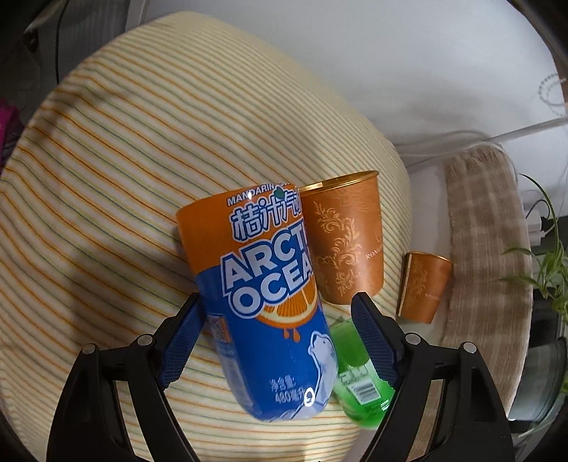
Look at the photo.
| 3D dist the spot at (x=272, y=126) to the spot at (x=386, y=234) (centimetres) | 18.5 |
| far object the spot at (x=387, y=367) vs the spot at (x=386, y=234) | spot at (x=386, y=234) |
| Euclidean the spot at (x=387, y=367)–the spot at (x=200, y=210) (centimetres) | 10.0 |
| camera range to the spot at (x=272, y=126) (centimetres) | 18.2 |
| the spot at (x=337, y=119)/the spot at (x=130, y=170) closer to camera | spot at (x=130, y=170) |
| line length the spot at (x=130, y=170) to the spot at (x=337, y=119) (centimetres) | 23.4 |
